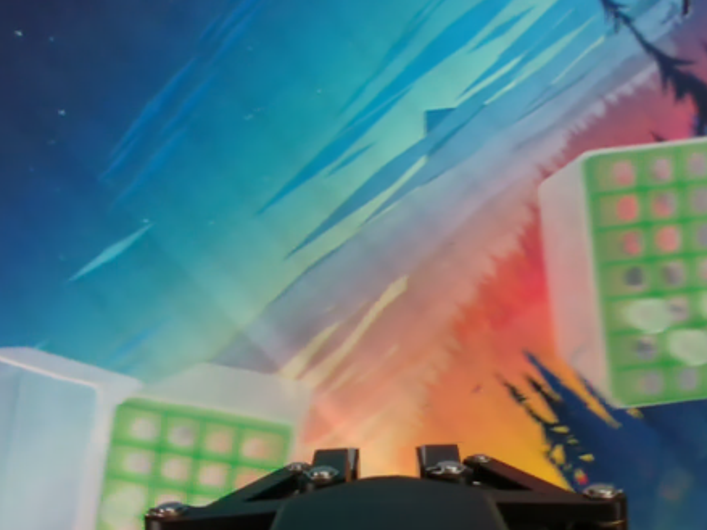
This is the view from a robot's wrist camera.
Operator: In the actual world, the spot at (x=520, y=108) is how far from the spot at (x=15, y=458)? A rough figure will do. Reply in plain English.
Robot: Measured in 3D, the distance from the spot at (x=520, y=108) to the spot at (x=15, y=458) is 38 centimeters.
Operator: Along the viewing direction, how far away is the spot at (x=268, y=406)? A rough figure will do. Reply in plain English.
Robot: Measured from the camera, the spot at (x=268, y=406) is 39 centimeters away.
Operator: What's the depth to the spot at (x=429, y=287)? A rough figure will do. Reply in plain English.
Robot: The spot at (x=429, y=287) is at a depth of 48 centimeters.
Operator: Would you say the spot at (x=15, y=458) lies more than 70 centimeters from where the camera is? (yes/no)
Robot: No.
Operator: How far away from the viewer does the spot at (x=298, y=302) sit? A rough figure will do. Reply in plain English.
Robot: The spot at (x=298, y=302) lies at roughly 49 centimeters from the camera.
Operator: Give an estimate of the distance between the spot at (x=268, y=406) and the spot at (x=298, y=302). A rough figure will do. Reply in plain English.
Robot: The real-world distance between the spot at (x=268, y=406) and the spot at (x=298, y=302) is approximately 11 centimeters.
